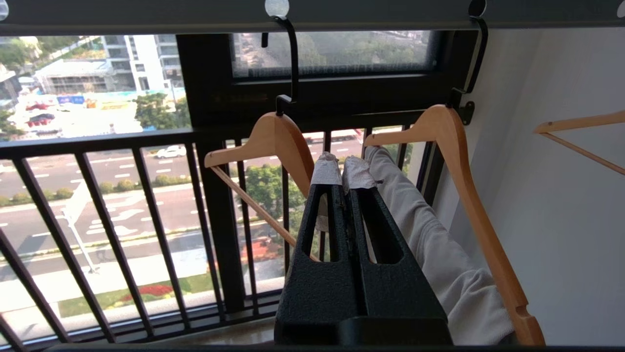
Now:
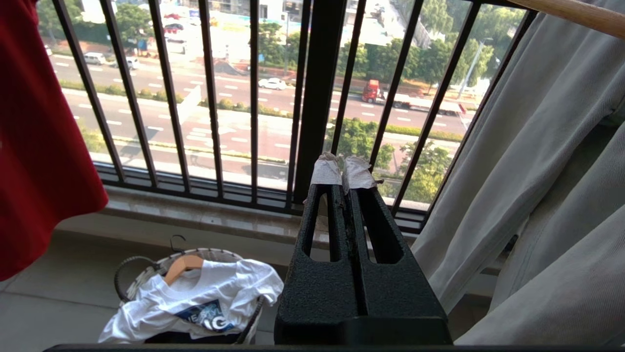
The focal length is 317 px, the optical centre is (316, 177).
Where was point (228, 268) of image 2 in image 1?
out of view
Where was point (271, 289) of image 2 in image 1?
out of view
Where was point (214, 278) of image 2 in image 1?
out of view
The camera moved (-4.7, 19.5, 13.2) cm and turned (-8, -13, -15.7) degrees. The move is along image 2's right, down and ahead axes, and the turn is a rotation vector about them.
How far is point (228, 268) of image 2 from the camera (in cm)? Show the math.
Match in image 1: out of view, so can't triangulate
Depth ~ 91.4 cm
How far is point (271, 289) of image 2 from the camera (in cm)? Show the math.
Match in image 1: out of view, so can't triangulate
Depth ~ 85.7 cm
